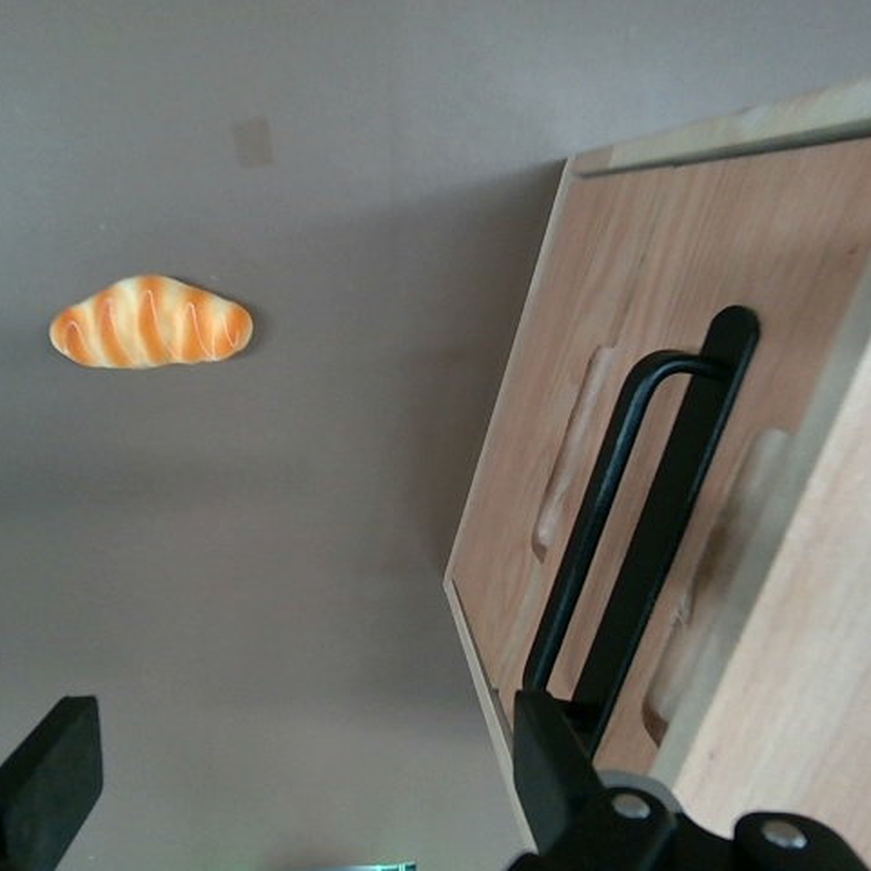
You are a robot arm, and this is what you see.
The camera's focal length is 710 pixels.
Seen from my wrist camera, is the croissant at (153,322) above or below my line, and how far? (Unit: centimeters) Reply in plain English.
8.3 centimeters up in the wrist view.
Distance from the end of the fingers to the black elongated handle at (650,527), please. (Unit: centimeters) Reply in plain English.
About 18.9 centimeters from the black elongated handle at (650,527).
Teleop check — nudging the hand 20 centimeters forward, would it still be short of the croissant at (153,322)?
Yes
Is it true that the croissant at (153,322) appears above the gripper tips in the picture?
Yes.
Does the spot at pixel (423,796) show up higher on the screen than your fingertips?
No.
